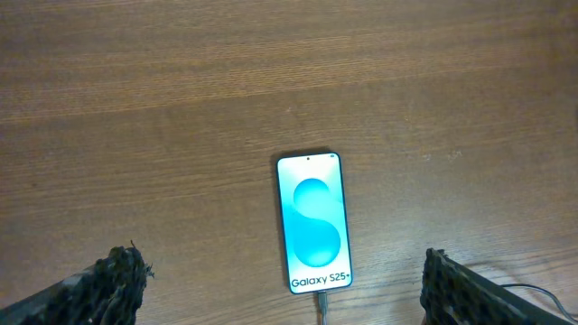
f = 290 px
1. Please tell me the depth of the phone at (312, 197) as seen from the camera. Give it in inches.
I'd say 13.3 inches.
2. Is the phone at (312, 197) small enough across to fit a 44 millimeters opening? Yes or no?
no
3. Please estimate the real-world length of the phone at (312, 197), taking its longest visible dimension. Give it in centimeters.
It comes to about 15.7 centimeters.
